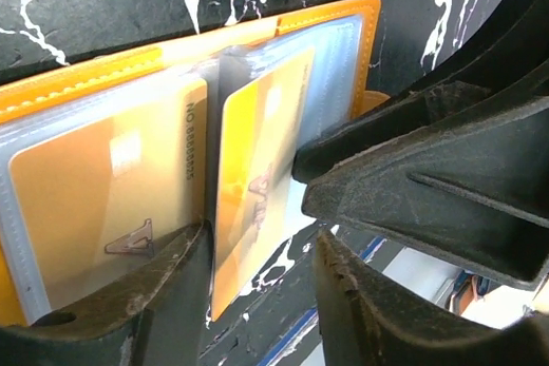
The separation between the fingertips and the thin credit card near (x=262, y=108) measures 41 mm.
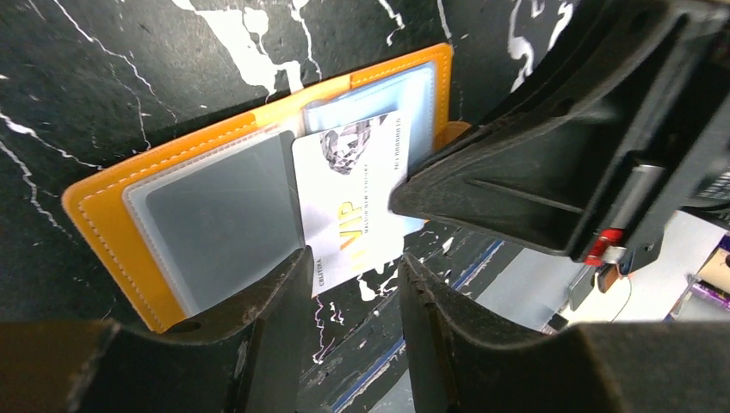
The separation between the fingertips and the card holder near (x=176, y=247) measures 64 mm.
